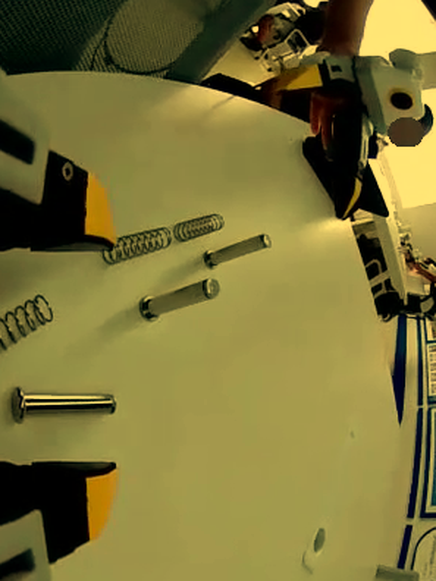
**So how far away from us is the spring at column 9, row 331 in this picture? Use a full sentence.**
Seen from the camera, the spring at column 9, row 331 lies at a depth of 129 millimeters.

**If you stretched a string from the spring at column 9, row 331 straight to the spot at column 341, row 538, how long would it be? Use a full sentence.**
As the crow flies, the spring at column 9, row 331 to the spot at column 341, row 538 is 561 millimeters.

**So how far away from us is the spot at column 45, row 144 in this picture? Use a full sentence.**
Looking through the camera, the spot at column 45, row 144 is about 68 millimeters away.

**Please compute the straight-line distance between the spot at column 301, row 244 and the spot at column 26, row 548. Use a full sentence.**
From the spot at column 301, row 244 to the spot at column 26, row 548 it is 457 millimeters.

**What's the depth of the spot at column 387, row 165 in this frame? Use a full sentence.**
The estimated depth of the spot at column 387, row 165 from the camera is 3732 millimeters.

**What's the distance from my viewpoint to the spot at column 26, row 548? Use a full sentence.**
The estimated depth of the spot at column 26, row 548 from the camera is 41 millimeters.

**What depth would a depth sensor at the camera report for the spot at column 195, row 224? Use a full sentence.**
The estimated depth of the spot at column 195, row 224 from the camera is 255 millimeters.

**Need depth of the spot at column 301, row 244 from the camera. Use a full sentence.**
Measured from the camera, the spot at column 301, row 244 is 447 millimeters away.

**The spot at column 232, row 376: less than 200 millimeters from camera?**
nope

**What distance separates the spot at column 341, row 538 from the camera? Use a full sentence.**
The camera depth at the spot at column 341, row 538 is 369 millimeters.

